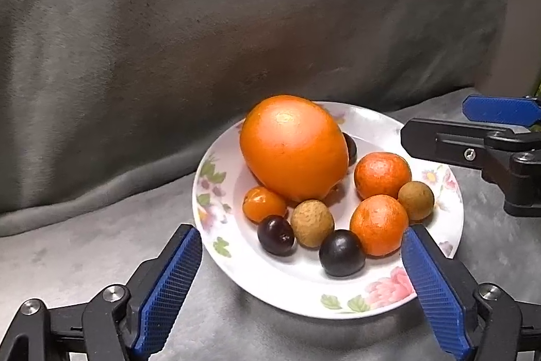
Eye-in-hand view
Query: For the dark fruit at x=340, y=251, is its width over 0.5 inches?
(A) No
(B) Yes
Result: B
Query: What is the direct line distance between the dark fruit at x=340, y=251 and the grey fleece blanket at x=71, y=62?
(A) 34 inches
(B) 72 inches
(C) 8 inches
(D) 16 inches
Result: C
